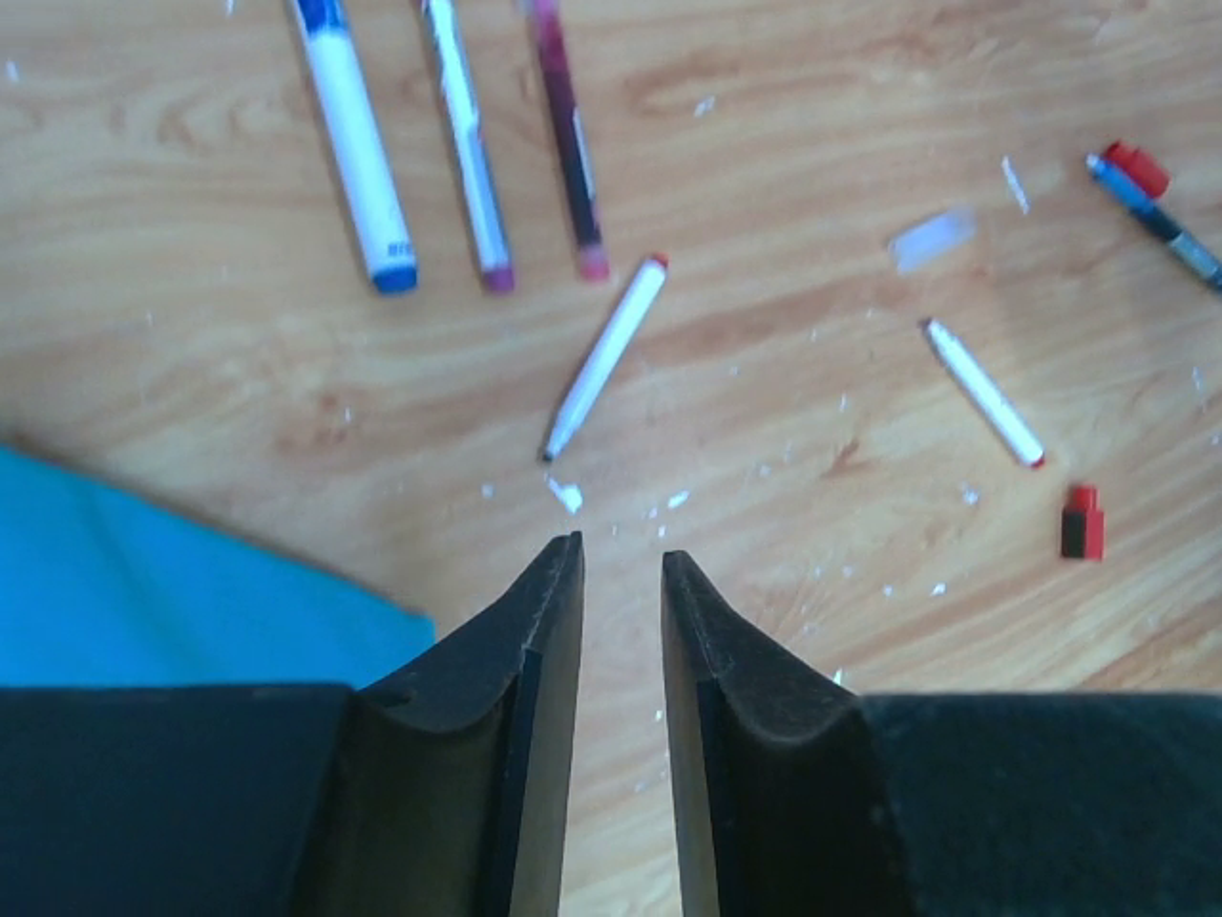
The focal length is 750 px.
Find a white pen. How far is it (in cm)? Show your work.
Pixel: (631, 314)
Edge pixels: (544, 459), (663, 257)
Size in pixels = sqrt((663 - 544)^2 + (459 - 257)^2) = 234 px
Physical size: about 8.6 cm
Distance = focal length * physical size / size in pixels = 750 * 8.6 / 234 = 27.6 cm
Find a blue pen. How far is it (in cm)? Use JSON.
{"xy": [1110, 176], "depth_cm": 34.8}
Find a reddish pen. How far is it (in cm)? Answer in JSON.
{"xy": [558, 67], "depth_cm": 26.0}
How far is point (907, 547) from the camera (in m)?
0.309
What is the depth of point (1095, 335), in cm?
35.0
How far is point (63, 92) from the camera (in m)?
0.218
